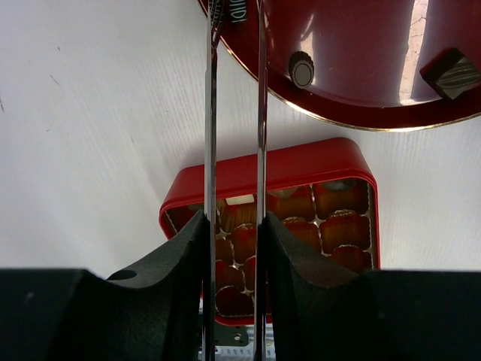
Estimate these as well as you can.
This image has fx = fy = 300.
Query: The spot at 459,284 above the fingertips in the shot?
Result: No.
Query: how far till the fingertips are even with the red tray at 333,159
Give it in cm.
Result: Something like 8.0 centimetres.
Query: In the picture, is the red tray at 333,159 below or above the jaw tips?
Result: In the picture, the red tray at 333,159 is above the jaw tips.
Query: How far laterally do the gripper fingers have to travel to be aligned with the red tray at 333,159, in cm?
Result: Close to 7.7 centimetres right.
